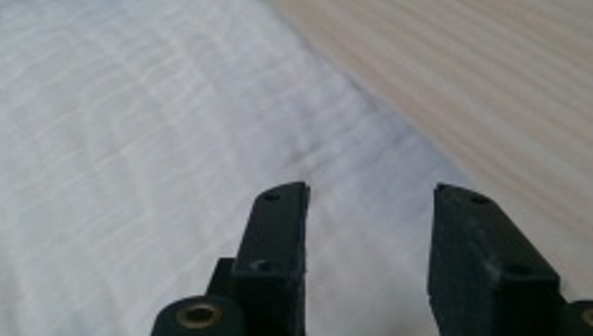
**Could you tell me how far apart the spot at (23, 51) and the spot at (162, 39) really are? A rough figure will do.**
0.05 m

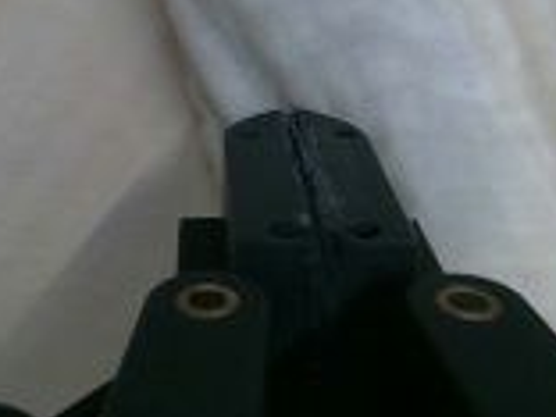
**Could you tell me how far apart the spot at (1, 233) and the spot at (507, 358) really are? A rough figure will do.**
0.07 m

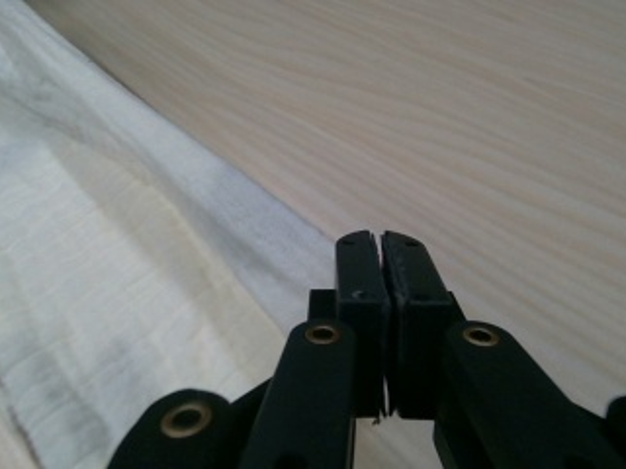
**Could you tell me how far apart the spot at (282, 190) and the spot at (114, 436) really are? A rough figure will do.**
0.12 m

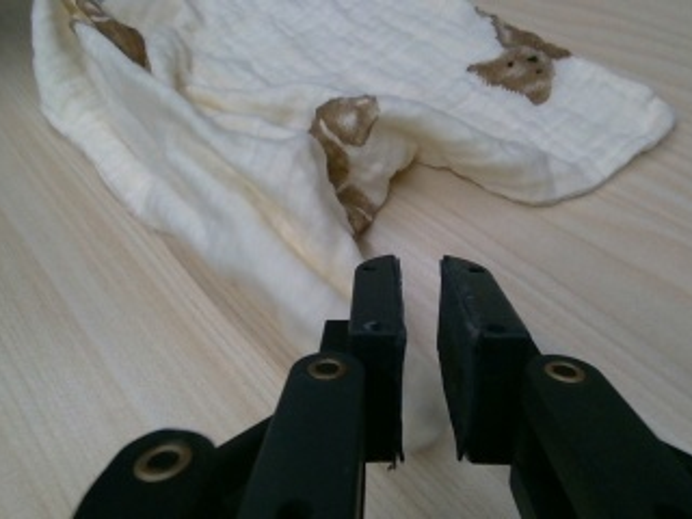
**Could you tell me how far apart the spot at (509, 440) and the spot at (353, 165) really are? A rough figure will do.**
0.12 m

